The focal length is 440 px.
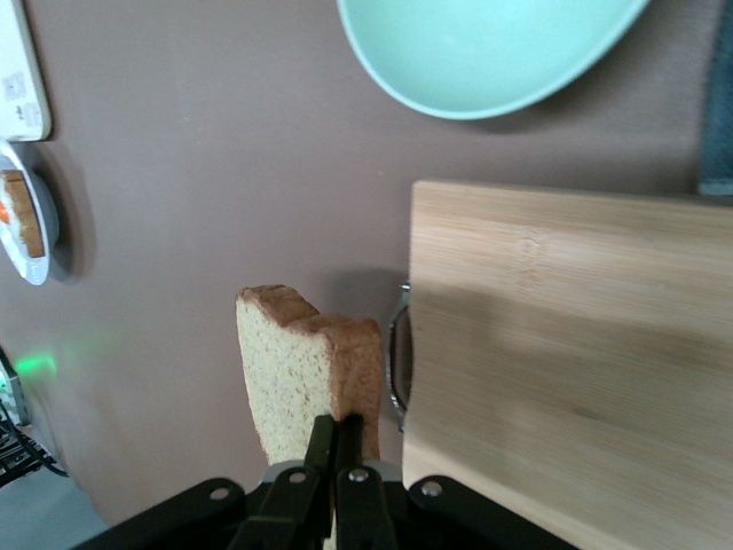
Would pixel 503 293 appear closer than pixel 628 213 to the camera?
No

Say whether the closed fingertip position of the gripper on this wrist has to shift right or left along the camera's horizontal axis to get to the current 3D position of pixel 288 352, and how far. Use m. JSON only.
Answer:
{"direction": "left", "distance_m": 0.022}

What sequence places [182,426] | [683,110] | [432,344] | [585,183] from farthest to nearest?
[182,426] > [432,344] > [585,183] > [683,110]

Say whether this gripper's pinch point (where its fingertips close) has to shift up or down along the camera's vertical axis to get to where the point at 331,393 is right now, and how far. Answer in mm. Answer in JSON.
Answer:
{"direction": "up", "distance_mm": 19}

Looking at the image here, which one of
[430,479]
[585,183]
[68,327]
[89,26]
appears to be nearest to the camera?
[430,479]

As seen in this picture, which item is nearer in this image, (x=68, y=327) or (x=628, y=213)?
(x=628, y=213)

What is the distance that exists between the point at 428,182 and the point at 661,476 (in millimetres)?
183

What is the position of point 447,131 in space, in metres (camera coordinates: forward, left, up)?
(0.243, -0.043, 0.080)

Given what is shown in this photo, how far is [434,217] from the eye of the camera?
0.805 ft

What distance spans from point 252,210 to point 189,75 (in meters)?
0.126

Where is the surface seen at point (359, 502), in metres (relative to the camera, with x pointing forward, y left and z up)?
(0.102, 0.002, -0.052)

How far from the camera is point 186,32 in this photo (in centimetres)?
35.2

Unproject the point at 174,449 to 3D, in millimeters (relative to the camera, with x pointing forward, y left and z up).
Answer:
(591, 261, -232)

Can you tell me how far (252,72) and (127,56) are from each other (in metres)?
0.179

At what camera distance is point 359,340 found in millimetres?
156

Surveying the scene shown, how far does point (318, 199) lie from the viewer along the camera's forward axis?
1.025 ft

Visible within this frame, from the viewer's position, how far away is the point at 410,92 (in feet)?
0.642

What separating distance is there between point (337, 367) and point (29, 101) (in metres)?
0.659

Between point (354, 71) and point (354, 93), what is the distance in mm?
12

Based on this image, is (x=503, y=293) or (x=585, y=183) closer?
(x=585, y=183)

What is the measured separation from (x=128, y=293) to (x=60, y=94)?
0.248 m

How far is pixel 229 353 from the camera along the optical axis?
43.8 centimetres

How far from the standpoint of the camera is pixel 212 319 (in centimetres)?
44.1

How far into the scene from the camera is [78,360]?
0.743 metres

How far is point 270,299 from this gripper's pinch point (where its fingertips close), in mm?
75

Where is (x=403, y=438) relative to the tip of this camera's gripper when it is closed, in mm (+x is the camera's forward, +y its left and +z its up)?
(154, -36, -56)

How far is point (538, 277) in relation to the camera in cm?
21.9
